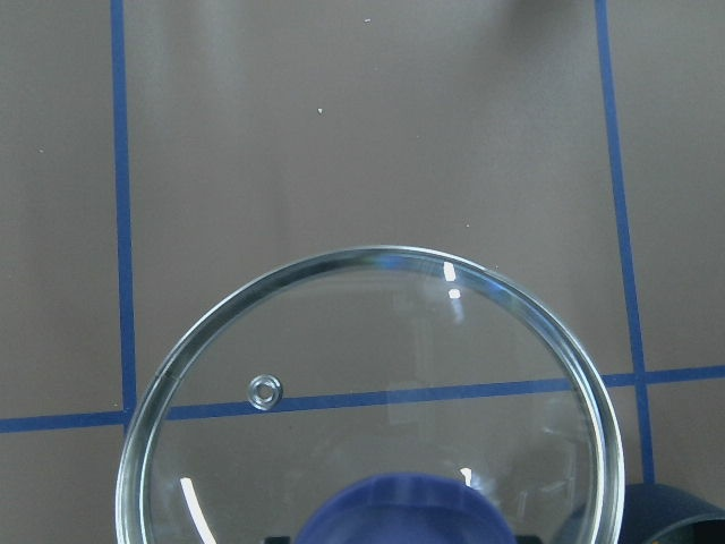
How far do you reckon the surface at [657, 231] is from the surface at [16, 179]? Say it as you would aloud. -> five hundred twelve millimetres
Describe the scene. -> A round, clear glass lid with a steam vent is in front of the camera, with a blue rounded shape at the bottom edge. Behind it is a plain grey-brown surface crossed by blue lines. A dark, rounded object is partly visible in the bottom right corner.
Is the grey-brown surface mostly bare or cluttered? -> Mostly bare
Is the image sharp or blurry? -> Mostly sharp, slightly soft
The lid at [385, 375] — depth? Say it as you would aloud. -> four hundred three millimetres
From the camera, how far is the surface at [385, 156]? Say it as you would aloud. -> four hundred twenty-two millimetres
